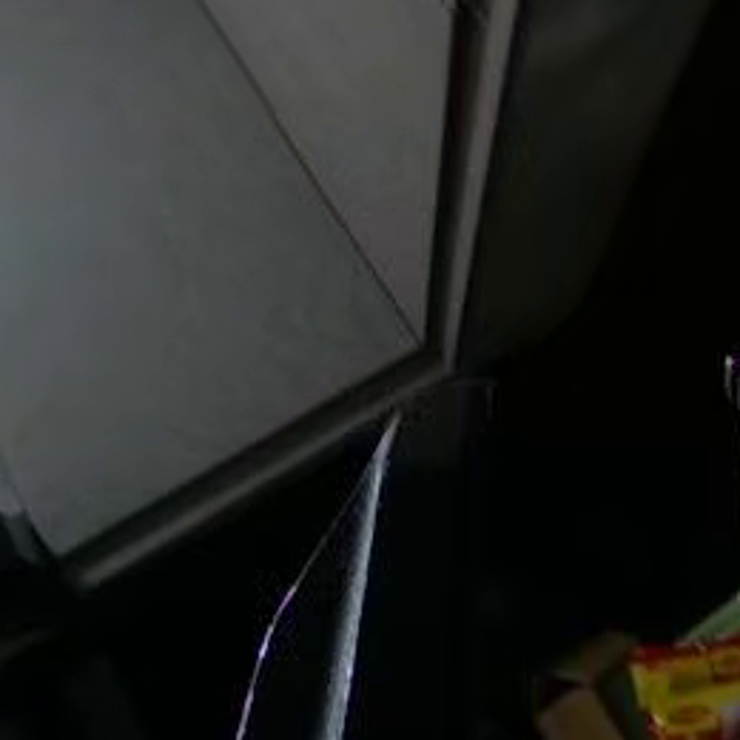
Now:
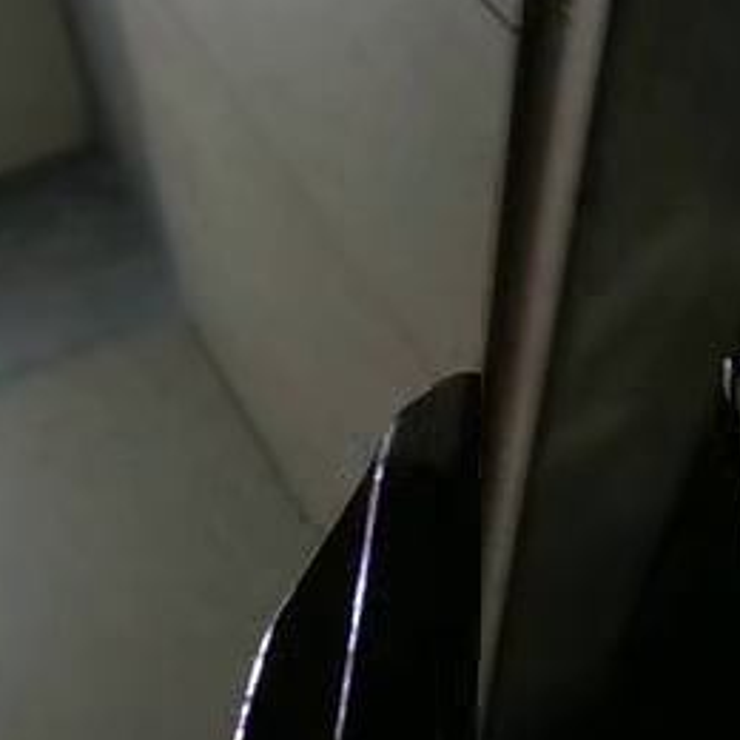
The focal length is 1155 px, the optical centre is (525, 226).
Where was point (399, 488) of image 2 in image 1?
on the gripper
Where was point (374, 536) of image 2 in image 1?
on the gripper
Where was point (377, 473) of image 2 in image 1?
on the gripper
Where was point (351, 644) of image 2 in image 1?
on the gripper
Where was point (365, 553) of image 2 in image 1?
on the gripper
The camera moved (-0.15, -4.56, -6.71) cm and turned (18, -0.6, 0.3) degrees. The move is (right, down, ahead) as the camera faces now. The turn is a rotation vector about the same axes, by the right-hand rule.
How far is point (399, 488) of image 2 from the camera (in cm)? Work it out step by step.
In image 1: it moves with the camera, so can't triangulate
Depth ≈ 8.4 cm
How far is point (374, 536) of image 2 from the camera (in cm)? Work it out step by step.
In image 1: it moves with the camera, so can't triangulate
Depth ≈ 7.8 cm
